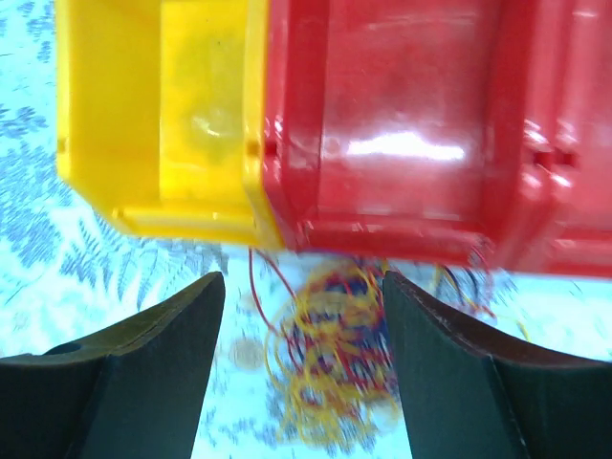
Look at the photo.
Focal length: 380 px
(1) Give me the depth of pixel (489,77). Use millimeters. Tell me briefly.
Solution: The z-distance from the camera to pixel (489,77) is 216 mm.
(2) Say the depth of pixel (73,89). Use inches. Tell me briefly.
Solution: Seen from the camera, pixel (73,89) lies at a depth of 7.9 in.
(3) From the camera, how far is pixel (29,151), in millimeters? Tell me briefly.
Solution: Pixel (29,151) has a depth from the camera of 308 mm.
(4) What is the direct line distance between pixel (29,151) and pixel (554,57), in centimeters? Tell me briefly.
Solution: Pixel (29,151) and pixel (554,57) are 36.5 cm apart.
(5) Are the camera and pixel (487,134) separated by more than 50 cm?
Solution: No.
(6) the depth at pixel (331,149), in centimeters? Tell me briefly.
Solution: The z-distance from the camera to pixel (331,149) is 24.2 cm.
